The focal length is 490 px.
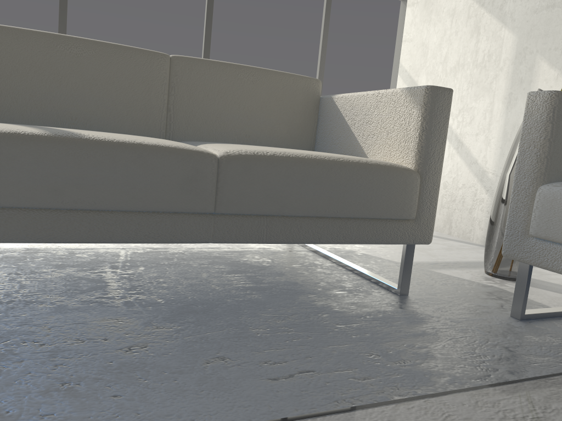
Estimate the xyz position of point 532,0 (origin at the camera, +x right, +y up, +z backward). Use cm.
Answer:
(113, 95, -220)

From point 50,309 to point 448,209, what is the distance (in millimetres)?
2124

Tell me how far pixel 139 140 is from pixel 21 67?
0.64m

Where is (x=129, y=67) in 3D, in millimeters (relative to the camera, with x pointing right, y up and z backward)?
(-475, 451, -1529)

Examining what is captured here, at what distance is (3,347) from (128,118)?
89 cm

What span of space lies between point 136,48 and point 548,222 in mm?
1281

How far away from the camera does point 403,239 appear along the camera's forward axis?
1.34m

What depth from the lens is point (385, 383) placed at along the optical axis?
0.84m

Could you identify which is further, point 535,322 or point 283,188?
point 535,322

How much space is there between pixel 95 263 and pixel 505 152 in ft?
6.16

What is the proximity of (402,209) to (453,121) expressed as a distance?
1.51m

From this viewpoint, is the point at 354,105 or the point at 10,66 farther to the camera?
the point at 354,105

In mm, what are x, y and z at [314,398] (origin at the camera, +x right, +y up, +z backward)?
(53, -299, -771)

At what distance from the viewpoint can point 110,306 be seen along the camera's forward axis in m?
1.09

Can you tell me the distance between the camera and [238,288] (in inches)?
51.6

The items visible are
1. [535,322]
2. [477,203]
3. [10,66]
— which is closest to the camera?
[535,322]

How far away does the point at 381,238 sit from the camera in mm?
1308

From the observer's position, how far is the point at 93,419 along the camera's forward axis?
0.66 metres

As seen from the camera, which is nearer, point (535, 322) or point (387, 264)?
point (535, 322)

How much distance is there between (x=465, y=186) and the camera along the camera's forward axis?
2519mm

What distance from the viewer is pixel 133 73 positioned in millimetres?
1536

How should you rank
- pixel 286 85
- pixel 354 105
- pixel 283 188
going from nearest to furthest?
pixel 283 188 < pixel 354 105 < pixel 286 85

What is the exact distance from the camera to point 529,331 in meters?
1.19
